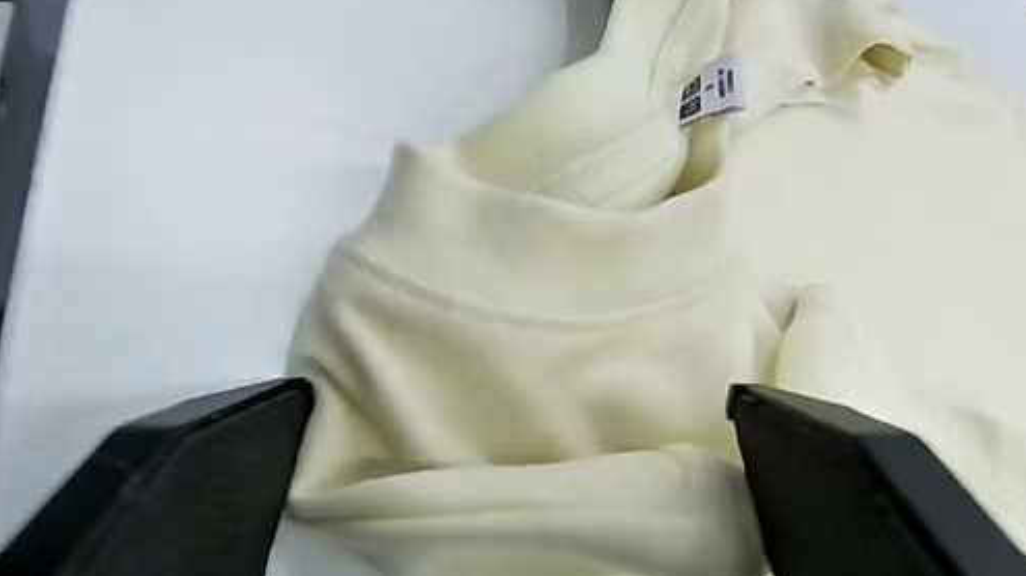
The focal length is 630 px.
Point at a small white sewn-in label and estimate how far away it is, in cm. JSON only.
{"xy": [718, 90], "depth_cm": 14.9}
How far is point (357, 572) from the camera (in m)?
0.093
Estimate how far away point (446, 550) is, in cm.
9.2
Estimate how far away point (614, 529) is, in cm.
8.8
